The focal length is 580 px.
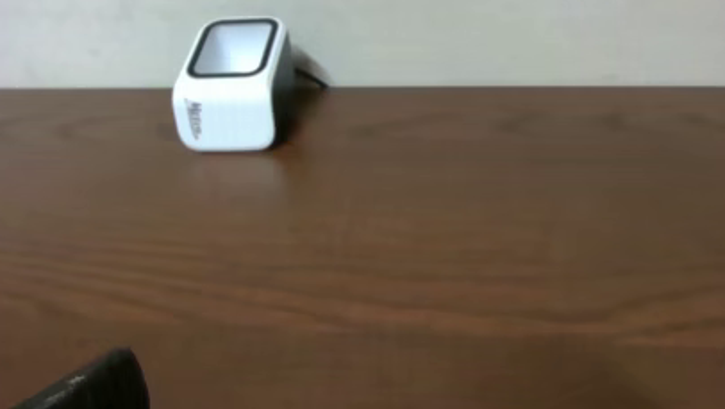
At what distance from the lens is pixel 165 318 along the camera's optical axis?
36.2 centimetres

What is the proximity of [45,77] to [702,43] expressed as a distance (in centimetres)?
72.7

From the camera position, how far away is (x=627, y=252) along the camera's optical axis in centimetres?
36.0

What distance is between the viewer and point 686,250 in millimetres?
353

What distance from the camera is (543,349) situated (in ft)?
1.001

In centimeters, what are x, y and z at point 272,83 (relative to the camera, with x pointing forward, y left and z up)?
(50.4, 7.6, 10.5)

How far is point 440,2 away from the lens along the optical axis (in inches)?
22.09

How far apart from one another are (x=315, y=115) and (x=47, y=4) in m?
0.334

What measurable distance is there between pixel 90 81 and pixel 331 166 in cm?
37.7

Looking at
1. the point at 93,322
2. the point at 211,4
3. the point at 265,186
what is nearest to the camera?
the point at 93,322

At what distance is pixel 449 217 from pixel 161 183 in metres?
0.243

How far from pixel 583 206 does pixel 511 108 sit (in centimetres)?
17.3

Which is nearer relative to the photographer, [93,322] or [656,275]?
[656,275]

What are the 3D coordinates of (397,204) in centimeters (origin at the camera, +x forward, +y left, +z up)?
(43.4, -2.7, 0.0)

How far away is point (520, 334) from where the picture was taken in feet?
1.035

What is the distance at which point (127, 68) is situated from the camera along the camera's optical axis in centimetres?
68.3

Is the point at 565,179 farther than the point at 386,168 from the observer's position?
No

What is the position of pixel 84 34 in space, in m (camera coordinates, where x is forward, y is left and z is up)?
(0.671, 0.307, 0.190)

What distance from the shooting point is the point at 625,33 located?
535mm

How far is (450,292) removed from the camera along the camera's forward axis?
0.350 m

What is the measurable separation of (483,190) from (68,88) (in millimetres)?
523

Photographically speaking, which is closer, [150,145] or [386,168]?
[386,168]

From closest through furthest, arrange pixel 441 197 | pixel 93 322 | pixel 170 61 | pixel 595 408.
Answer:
1. pixel 595 408
2. pixel 93 322
3. pixel 441 197
4. pixel 170 61
